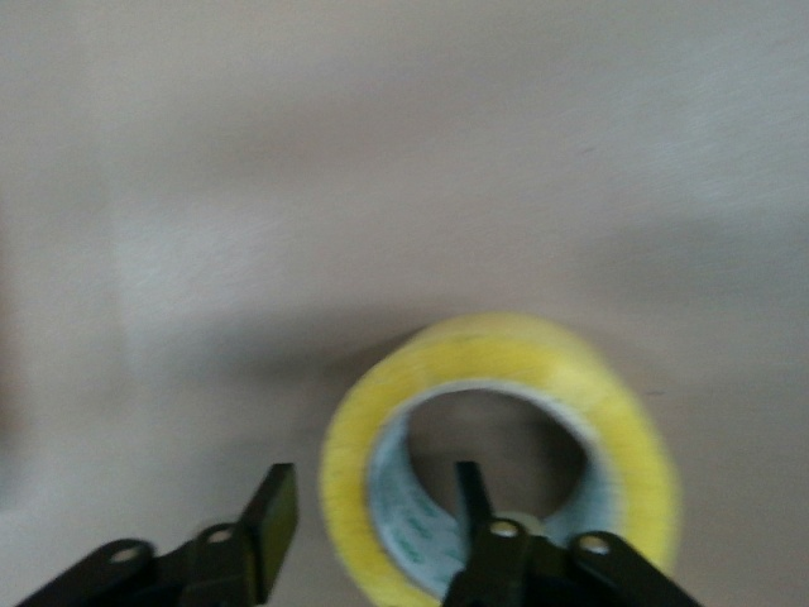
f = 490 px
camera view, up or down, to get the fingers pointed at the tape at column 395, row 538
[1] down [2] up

[1]

